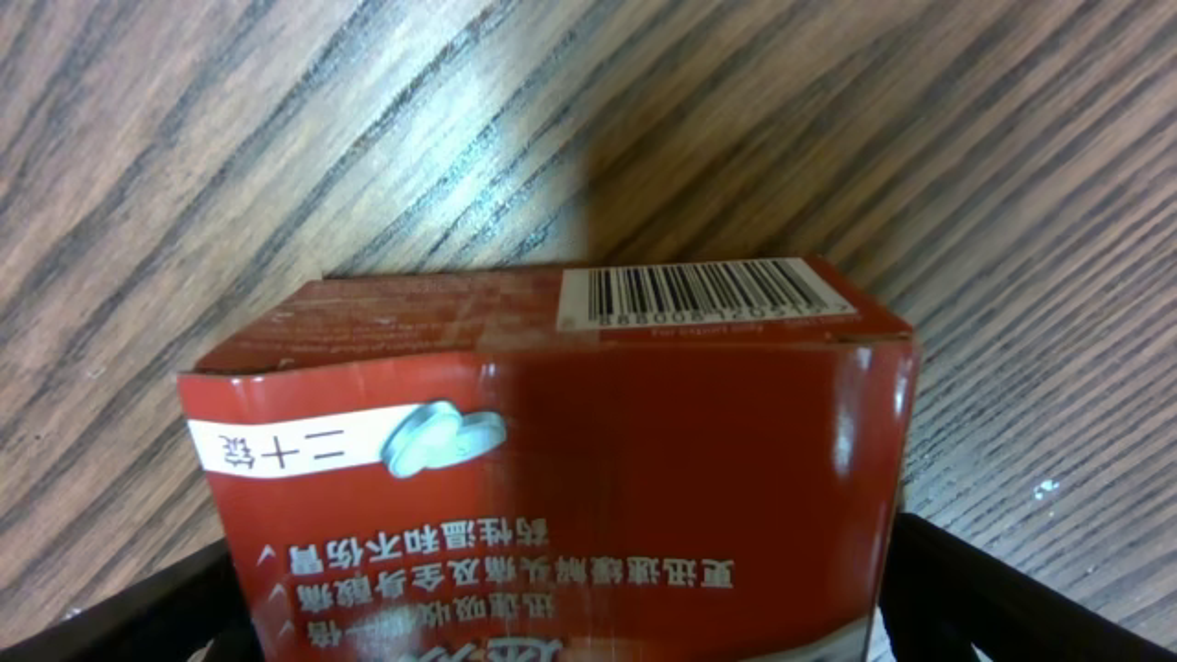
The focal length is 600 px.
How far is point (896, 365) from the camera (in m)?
0.055
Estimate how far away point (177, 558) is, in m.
0.101
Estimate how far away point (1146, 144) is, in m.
0.077
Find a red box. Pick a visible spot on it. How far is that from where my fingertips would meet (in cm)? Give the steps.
Where the fingertips would meet: at (581, 547), depth ≈ 9.5 cm
Red box: at (548, 462), depth ≈ 5.9 cm
Ahead = object depth − fingertip depth = 5.9 − 9.5 = -3.6 cm
Right of the fingertips ≈ -0.3 cm
Down from the fingertips ≈ -2.2 cm
Straight-line distance = √(ahead² + right² + down²) = √((-3.6)² + (-0.3)² + (-2.2)²) = 4.2 cm
